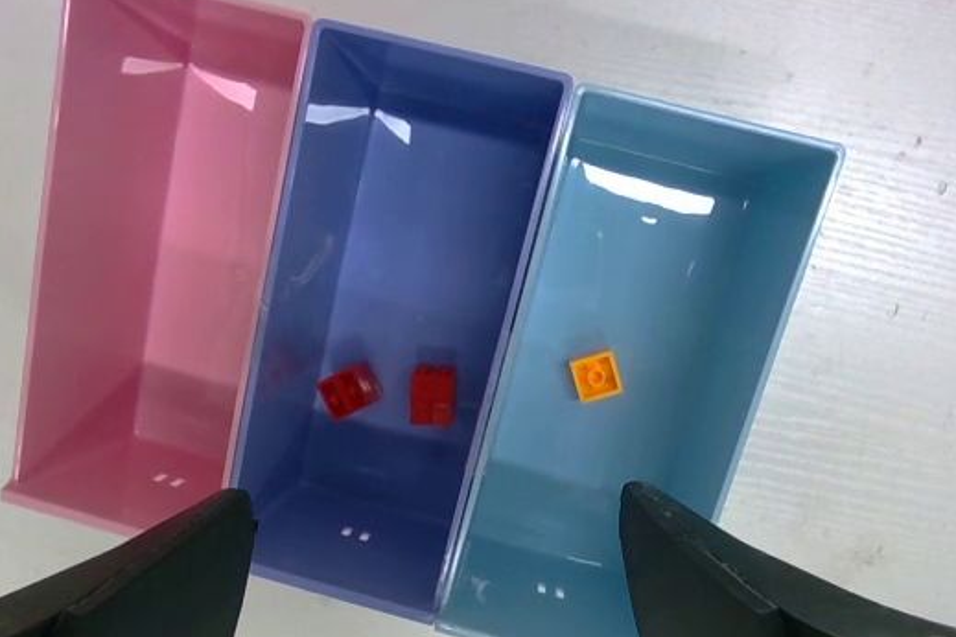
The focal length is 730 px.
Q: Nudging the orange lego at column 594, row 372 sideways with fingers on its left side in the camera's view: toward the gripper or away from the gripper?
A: away from the gripper
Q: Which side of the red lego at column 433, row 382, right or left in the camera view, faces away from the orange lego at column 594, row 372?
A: left
